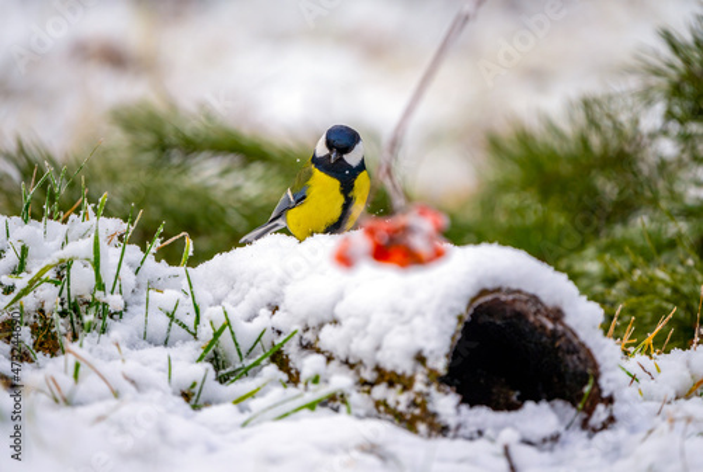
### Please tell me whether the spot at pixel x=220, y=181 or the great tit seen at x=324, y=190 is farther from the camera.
spot at pixel x=220, y=181

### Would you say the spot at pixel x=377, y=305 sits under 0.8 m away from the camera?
yes

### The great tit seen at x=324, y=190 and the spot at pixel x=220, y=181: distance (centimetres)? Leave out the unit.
23.2

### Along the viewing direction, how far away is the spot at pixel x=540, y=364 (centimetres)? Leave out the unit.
50.2

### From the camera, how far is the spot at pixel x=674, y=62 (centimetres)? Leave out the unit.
88.6

